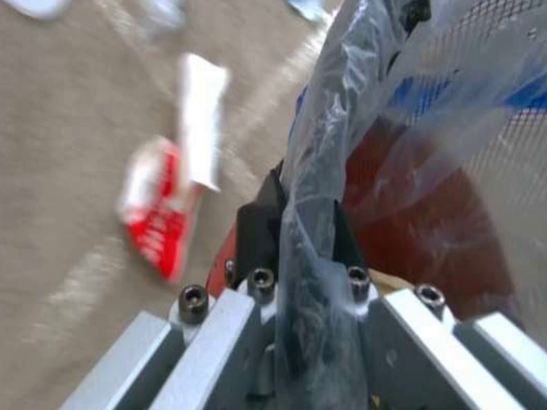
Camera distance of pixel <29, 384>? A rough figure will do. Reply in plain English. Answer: About 348 mm.
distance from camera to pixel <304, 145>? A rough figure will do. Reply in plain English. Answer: It's roughly 108 mm from the lens.
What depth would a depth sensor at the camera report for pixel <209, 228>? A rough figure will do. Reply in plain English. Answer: Depth: 528 mm.
